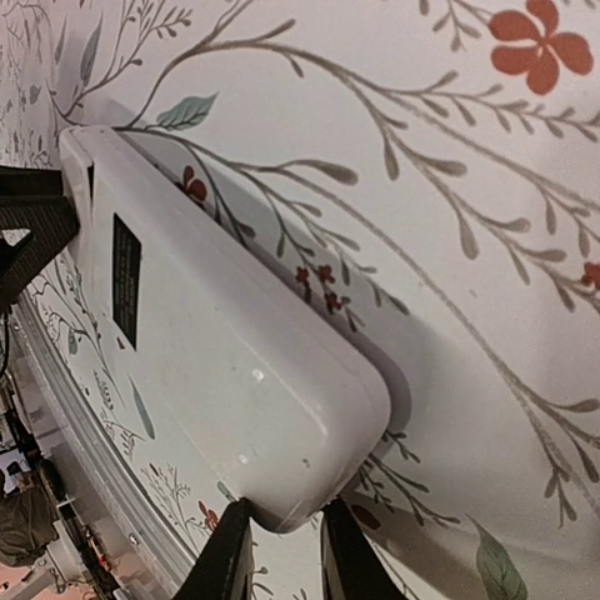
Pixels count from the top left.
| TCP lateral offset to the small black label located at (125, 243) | left by 4.0 cm |
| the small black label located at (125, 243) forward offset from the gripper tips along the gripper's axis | 3.7 cm |
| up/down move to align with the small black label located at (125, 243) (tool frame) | up by 5.6 cm |
